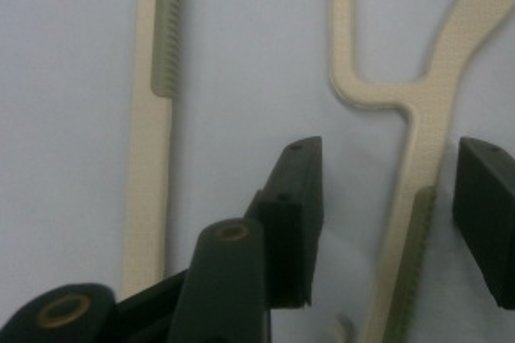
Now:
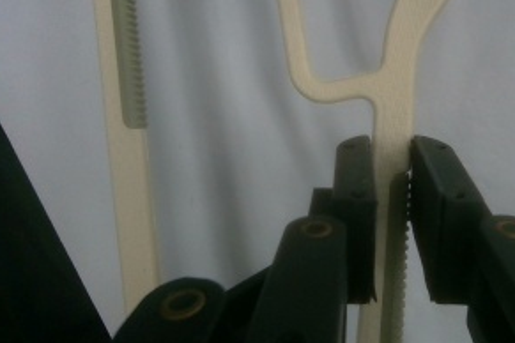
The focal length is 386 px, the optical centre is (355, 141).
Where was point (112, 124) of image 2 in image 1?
moved
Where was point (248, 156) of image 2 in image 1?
hidden
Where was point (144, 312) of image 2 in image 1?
on the gripper
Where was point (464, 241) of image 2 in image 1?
on the gripper
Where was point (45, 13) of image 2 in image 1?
out of view
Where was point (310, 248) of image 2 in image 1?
on the gripper
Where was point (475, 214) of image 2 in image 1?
on the gripper
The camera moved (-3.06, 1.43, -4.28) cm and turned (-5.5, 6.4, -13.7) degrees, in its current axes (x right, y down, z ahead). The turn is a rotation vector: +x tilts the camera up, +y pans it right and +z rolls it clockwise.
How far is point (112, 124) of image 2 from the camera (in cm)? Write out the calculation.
Same point in image 1: it moved, so can't triangulate
Depth ≈ 9.4 cm
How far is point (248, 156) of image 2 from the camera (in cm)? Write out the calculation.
Same point in image 1: hidden, so can't triangulate
Depth ≈ 14.9 cm
